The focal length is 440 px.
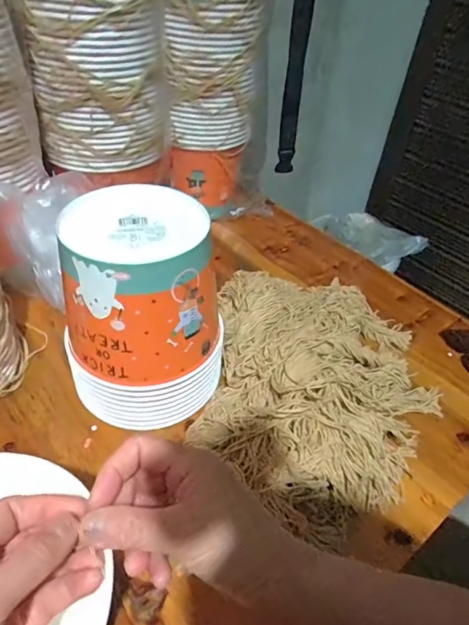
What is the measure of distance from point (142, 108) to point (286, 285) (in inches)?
11.58

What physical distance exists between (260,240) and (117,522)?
0.599 m

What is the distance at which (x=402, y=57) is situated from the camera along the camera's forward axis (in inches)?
53.74

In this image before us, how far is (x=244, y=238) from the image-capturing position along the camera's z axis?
784 millimetres

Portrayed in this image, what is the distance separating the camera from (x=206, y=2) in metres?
0.559

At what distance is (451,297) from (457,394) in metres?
1.141

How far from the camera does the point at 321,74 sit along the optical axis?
1251 millimetres

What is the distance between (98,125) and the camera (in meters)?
0.556

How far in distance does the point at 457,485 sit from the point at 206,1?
63.0 centimetres

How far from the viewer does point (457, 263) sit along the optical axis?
1446 millimetres

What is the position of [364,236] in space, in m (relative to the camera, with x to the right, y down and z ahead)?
(0.398, -0.231, 1.346)

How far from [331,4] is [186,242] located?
1080mm

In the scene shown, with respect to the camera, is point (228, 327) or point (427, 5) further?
point (427, 5)

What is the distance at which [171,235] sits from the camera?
1.268 feet

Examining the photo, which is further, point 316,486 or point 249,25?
point 249,25

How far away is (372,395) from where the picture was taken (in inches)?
18.36

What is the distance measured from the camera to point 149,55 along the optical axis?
0.538m

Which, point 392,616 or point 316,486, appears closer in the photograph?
point 392,616

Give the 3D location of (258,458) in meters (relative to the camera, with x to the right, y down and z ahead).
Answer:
(0.022, 0.133, 0.397)

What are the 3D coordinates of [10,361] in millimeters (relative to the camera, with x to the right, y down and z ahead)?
(-248, 54, 489)

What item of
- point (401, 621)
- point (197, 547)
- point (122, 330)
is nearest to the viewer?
point (197, 547)

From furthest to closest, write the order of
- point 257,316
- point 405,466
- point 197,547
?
point 257,316 → point 405,466 → point 197,547

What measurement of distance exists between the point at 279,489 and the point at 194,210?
10.34 inches
